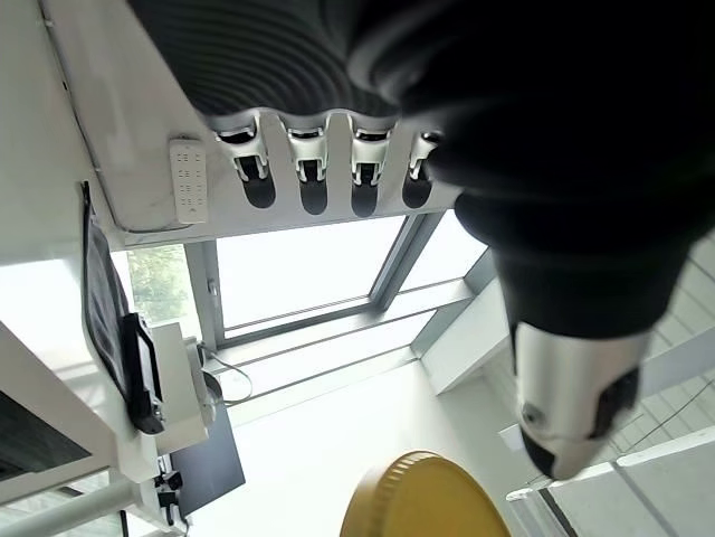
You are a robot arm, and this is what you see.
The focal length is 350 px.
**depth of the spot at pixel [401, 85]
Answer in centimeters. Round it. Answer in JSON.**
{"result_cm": 6}

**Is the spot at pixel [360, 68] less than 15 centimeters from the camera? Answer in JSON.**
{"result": true}

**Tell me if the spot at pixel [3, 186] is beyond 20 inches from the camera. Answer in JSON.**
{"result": false}

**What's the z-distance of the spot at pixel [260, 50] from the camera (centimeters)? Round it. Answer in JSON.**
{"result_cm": 6}

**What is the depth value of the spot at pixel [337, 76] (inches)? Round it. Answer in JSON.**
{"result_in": 3}

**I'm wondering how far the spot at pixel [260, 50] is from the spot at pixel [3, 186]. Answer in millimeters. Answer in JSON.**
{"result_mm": 324}

